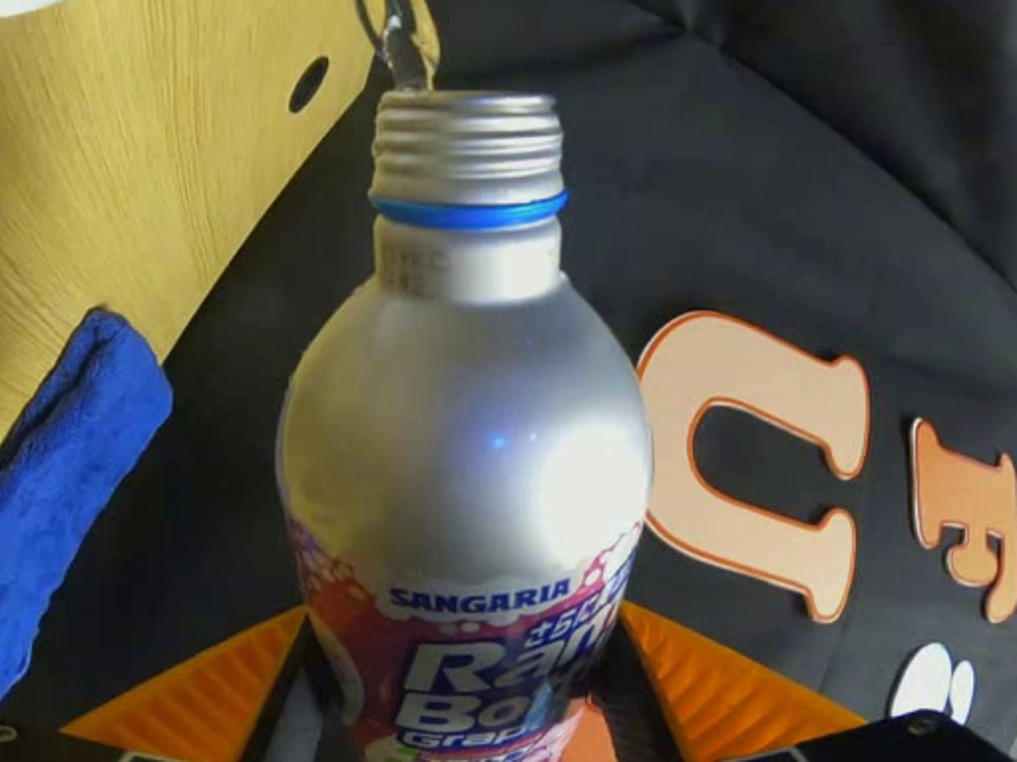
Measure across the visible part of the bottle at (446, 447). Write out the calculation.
Physical span: about 5.6 cm
Edges: (280, 485), (642, 404)
Apparent span = sqrt((642 - 280)^2 + (485 - 404)^2) = 371 px
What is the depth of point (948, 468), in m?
0.59
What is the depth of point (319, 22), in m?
0.46
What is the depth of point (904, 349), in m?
0.63
